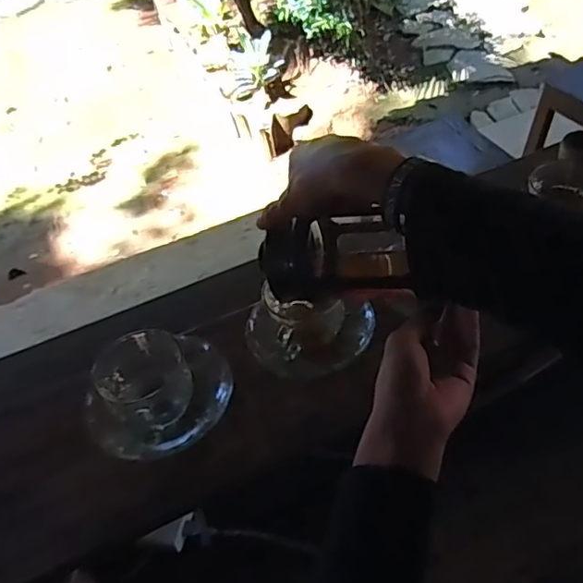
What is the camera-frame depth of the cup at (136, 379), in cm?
54.0
